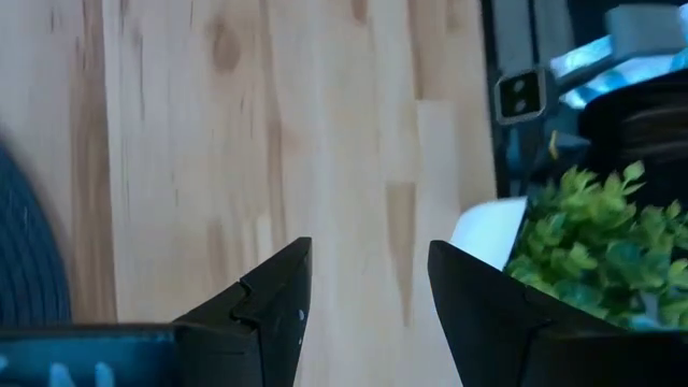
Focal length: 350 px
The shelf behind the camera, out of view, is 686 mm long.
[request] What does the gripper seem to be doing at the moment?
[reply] Moving over a table with open, empty jaws
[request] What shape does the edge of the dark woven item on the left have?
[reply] Curved, like part of a circle
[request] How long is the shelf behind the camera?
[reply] 686 mm
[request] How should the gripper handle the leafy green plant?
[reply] Hold it by its pot rather than its leaves, and keep it upright.
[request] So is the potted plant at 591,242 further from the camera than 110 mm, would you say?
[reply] yes
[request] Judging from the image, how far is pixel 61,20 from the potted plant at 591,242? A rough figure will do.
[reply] roughly 322 mm
